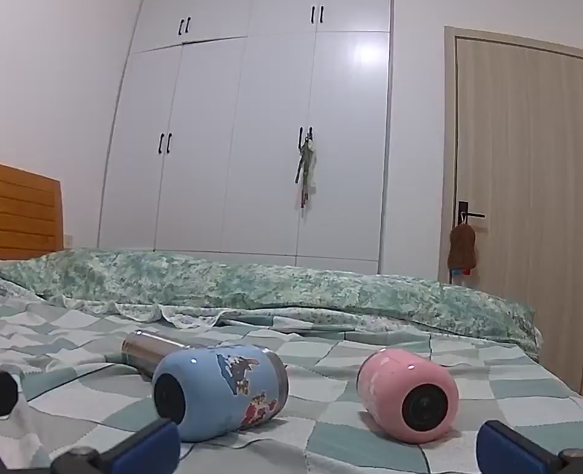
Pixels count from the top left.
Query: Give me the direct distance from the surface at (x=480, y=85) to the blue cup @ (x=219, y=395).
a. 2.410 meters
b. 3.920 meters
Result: a
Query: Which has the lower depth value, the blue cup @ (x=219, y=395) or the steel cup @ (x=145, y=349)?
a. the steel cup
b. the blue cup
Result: b
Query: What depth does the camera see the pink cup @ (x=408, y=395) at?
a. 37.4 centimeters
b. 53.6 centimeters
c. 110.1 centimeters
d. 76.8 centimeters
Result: a
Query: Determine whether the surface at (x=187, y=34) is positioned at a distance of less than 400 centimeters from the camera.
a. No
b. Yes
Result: b
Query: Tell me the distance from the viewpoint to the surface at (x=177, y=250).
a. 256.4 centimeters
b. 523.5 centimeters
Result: a
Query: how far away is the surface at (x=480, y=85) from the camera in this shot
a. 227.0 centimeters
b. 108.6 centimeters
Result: a
